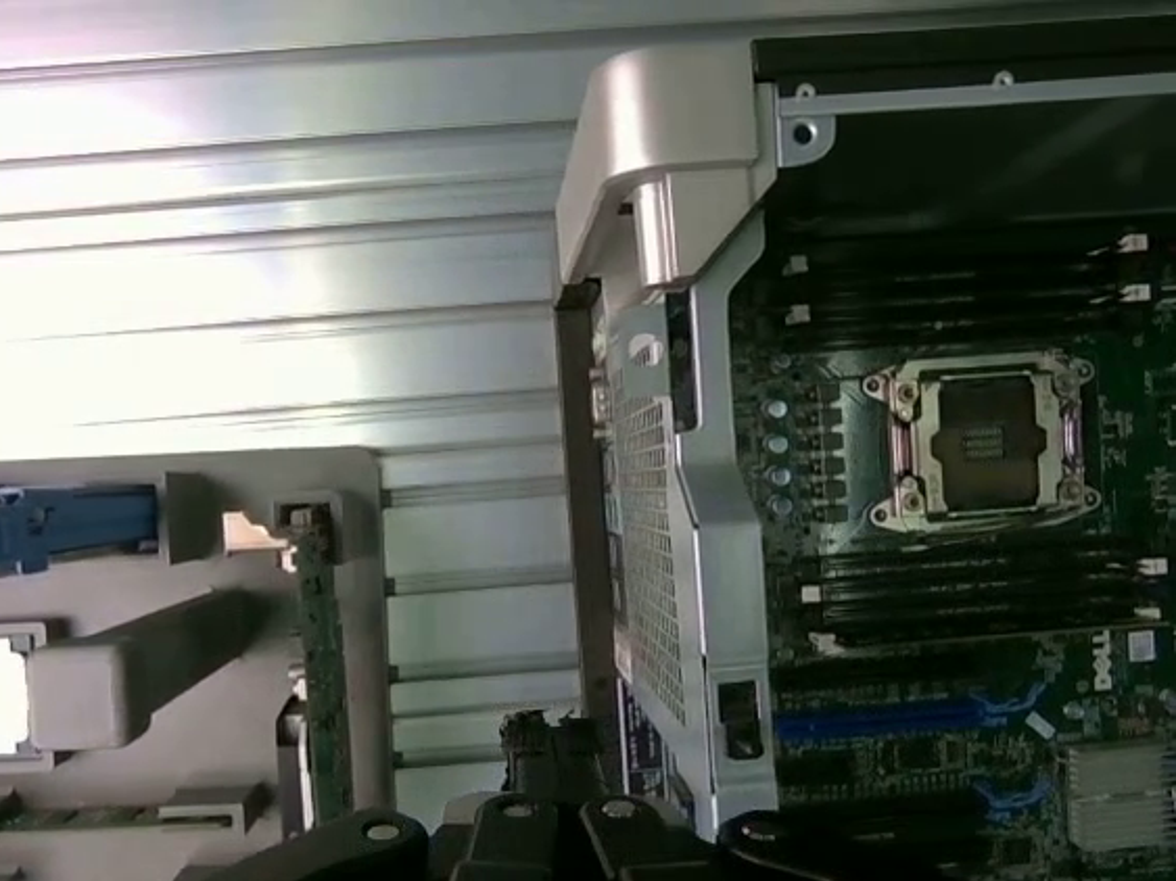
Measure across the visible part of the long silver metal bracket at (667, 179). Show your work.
Actual size ~ 5.8 cm
Edge pixels: (667, 46), (667, 287)
Size in the image = 287 - 46 = 241 px
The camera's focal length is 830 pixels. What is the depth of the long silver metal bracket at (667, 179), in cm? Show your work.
Distance = focal length * actual size / size in the image = 830 * 5.8 / 241 = 20.0 cm
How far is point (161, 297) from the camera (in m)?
0.365
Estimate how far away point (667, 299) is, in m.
0.217
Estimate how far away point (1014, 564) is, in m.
0.354
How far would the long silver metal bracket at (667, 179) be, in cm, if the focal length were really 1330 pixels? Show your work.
Distance = focal length * actual size / size in the image = 1330 * 5.8 / 241 = 32.0 cm
